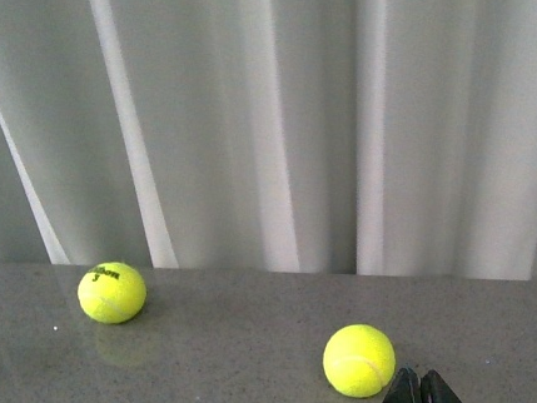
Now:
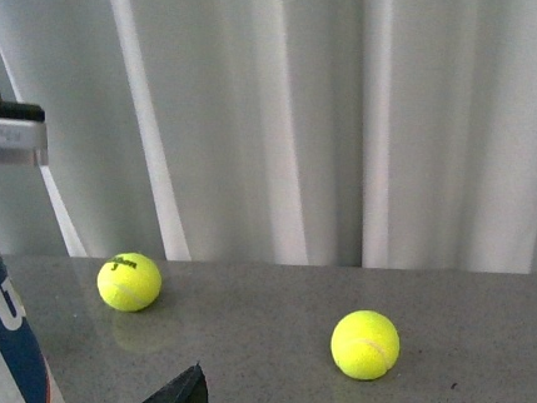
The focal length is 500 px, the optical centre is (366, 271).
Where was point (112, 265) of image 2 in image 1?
[93, 276]
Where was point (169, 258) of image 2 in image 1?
[155, 265]
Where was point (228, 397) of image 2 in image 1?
out of view
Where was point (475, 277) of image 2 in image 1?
[473, 284]
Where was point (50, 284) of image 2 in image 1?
[30, 294]
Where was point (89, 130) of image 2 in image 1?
[69, 133]
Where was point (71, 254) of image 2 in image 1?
[53, 262]
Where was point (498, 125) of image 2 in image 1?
[498, 127]
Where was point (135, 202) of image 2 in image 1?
[120, 206]
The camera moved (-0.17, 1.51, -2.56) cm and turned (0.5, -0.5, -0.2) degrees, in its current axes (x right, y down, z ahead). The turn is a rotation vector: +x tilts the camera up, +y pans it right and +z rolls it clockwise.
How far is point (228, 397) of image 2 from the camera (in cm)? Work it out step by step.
Same point in image 1: out of view, so can't triangulate
Estimated depth ~ 48.1 cm
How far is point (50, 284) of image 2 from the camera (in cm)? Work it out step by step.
Same point in image 1: (30, 294)
Lens distortion: small
Without the rotation = (30, 294) rotated by (-0.5, 0.5, 0.2) degrees = (36, 297)
Shift in x = 36 - 50 = -14 px
Pixels from centre = 36 - 366 = -330 px
Depth = (focal length * move right - pixels from centre * move ahead) / shift = (500 * (-0.17) - (-330) * (-2.56)) / (-14) = (-85 - 844.8) / (-14) = -929.8 / (-14) = 66.4 cm
